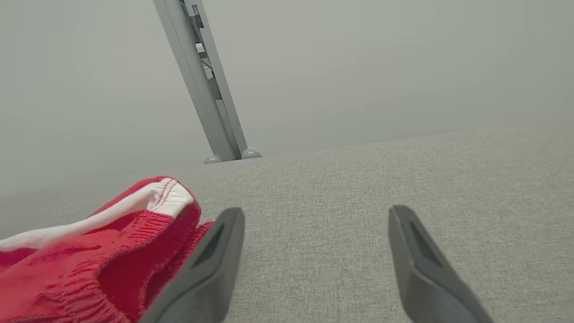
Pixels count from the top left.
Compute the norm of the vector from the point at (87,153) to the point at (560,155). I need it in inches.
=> Roughly 31 in in a straight line.
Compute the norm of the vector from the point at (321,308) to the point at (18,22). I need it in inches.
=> Roughly 28 in in a straight line.
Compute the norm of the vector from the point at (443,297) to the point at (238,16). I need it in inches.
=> Roughly 23 in in a straight line.
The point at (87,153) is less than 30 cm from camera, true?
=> no
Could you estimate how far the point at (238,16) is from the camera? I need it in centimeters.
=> About 59 cm.
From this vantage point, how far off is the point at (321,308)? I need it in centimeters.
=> The camera is 19 cm from the point at (321,308).
